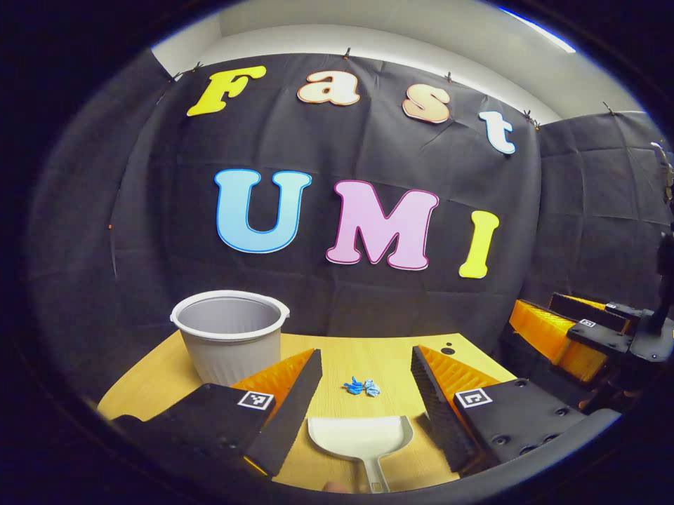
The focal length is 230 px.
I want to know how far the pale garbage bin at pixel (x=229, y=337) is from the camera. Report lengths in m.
0.270m

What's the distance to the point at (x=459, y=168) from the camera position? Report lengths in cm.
67.5cm

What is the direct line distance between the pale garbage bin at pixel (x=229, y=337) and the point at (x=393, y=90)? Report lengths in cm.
98.4cm

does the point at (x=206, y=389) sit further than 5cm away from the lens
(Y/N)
Y

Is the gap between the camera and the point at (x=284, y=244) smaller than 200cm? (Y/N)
Y

